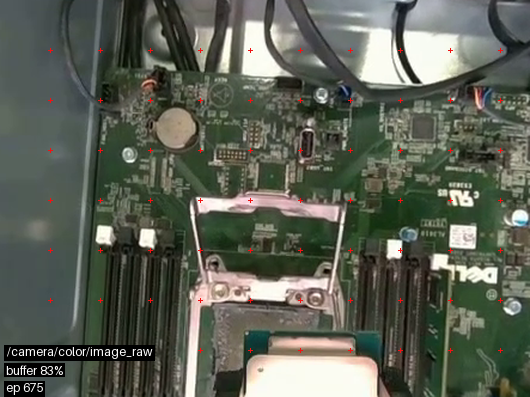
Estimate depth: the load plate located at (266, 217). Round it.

The load plate located at (266, 217) lies at roughly 24 centimetres from the camera.

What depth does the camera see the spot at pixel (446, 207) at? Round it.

The distance from the camera to the spot at pixel (446, 207) is 23 centimetres.

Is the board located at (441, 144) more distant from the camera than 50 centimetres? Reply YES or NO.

NO

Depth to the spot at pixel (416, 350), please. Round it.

The camera sees the spot at pixel (416, 350) at a depth of 23 centimetres.

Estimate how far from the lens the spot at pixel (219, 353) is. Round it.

The spot at pixel (219, 353) sits 23 centimetres from the camera.

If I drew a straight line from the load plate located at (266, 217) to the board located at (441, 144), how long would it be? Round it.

Straight-line distance, the load plate located at (266, 217) to the board located at (441, 144): 9 centimetres.

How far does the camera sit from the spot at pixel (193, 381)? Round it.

In camera coordinates, the spot at pixel (193, 381) has a depth of 23 centimetres.

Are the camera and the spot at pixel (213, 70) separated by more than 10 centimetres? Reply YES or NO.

YES

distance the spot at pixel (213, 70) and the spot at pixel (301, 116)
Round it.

The distance separating the spot at pixel (213, 70) and the spot at pixel (301, 116) is roughly 6 centimetres.

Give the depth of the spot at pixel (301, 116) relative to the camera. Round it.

Relative to the camera, the spot at pixel (301, 116) sits at a depth of 24 centimetres.

